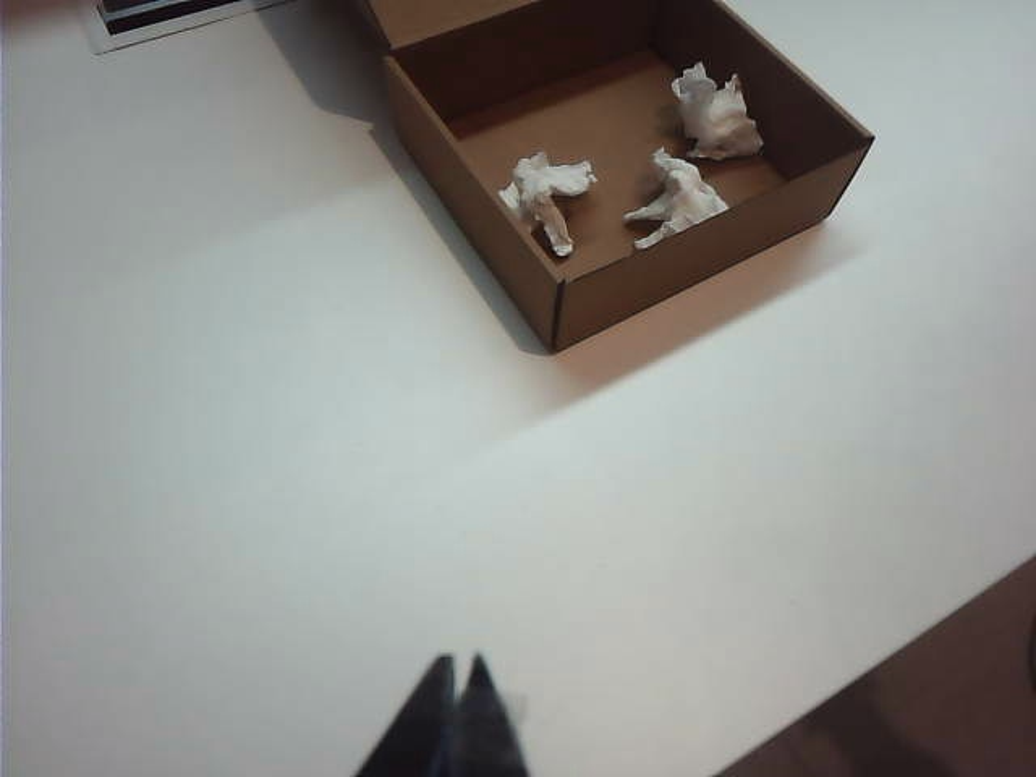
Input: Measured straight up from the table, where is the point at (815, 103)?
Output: 5.8 cm
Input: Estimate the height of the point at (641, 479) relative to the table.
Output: 0.0 cm
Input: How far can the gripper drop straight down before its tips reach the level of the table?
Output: 23.5 cm
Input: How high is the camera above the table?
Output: 33.7 cm
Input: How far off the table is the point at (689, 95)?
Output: 3.5 cm
